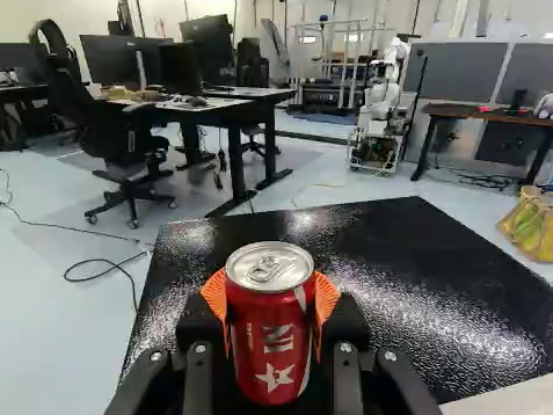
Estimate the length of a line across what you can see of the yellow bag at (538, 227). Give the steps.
True span ≈ 36.4 cm
Opposite edges: (525, 256), (552, 200)
Span in pixels = √((552 − 525)² + (256 − 200)²) = 62 px
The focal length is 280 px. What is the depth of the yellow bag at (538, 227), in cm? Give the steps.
Depth = focal length × true span / span in pixels = 280 × 36.4 / 62 = 164.4 cm
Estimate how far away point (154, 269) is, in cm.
36.8
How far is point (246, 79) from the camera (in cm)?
236.7
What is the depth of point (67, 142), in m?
4.107
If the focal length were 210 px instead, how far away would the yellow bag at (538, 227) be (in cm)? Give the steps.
Depth = focal length × true span / span in pixels = 210 × 36.4 / 62 = 123.3 cm
